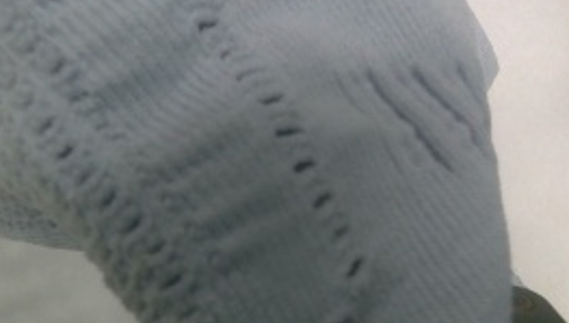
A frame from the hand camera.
Prompt: Checking: how far is pixel (65,200) from my camera right now? Measure in m.
Response: Around 0.06 m

Prompt: Depth to pixel (338,137), please. Measure in m.
Response: Around 0.06 m

Prompt: Of pixel (524,22) and pixel (53,265), which one is farther from the camera?
Response: Pixel (524,22)

Prompt: how far is it pixel (87,204) to pixel (338,137)
Measure in m.
Response: Around 0.03 m

Prompt: Say the depth of pixel (444,178). Measure in m.
Response: Around 0.07 m

Prompt: What depth would a depth sensor at the camera report for pixel (87,204)? Measure in m.
Response: Around 0.06 m

